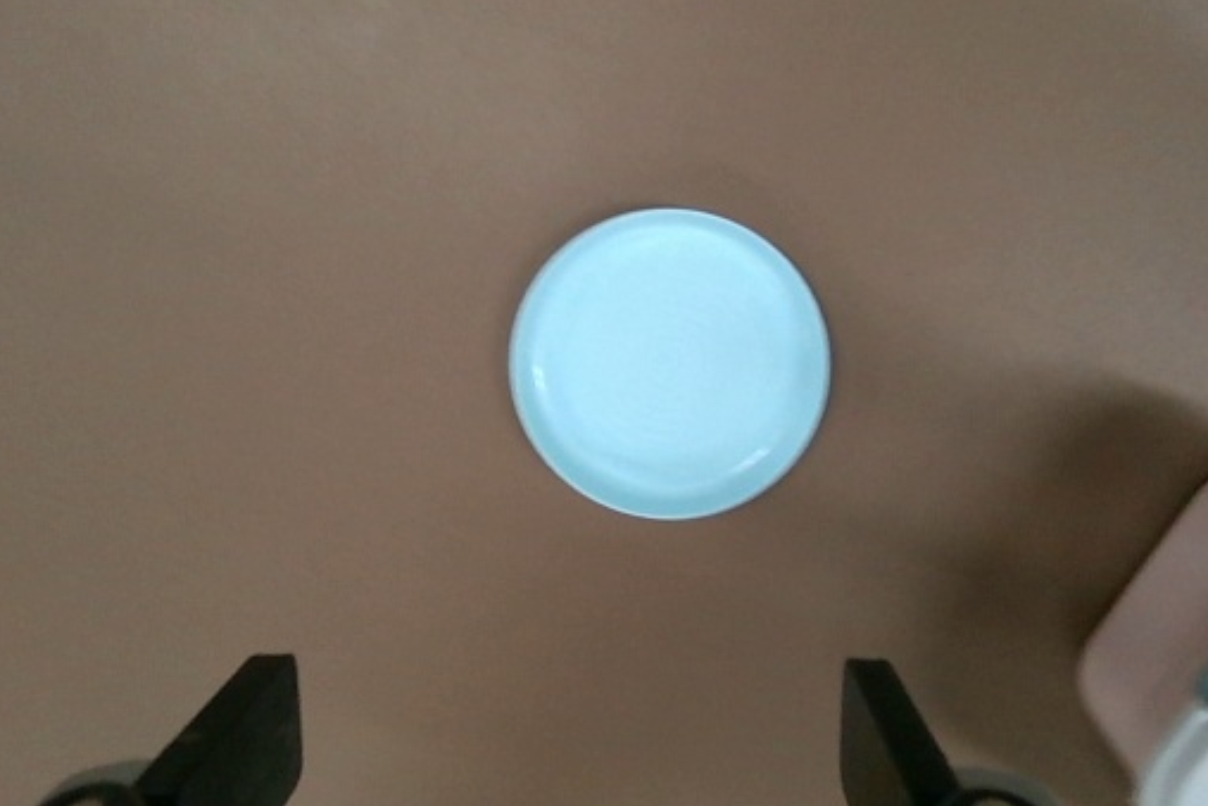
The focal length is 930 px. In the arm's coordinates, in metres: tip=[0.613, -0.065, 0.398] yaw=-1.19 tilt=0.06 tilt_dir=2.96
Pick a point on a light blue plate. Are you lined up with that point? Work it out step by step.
Light blue plate: at (671, 353)
Spot straight below the gripper: (632, 374)
Offset right in the picture ≈ 0.024 m
Offset up in the picture ≈ 0.013 m
Picture right, in the arm's axes = (cos(yaw), sin(yaw)) = (cos(-1.19), sin(-1.19)) = (0.372, -0.928)
Picture up, in the arm's axes = (-sin(yaw), cos(yaw)) = (0.928, 0.372)
Move = offset right * picture right + offset up * picture up = 0.024 * (0.372, -0.928) + 0.013 * (0.928, 0.372) = (0.021, -0.017) m
New position = tip + move = (0.613, -0.065) + (0.021, -0.017) = (0.634, -0.082) m
Length of the move = sqrt(0.021^2 + (-0.017)^2) = 0.027 m
Lined up (within 0.02 m)? 0.027 >= 0.02, so no
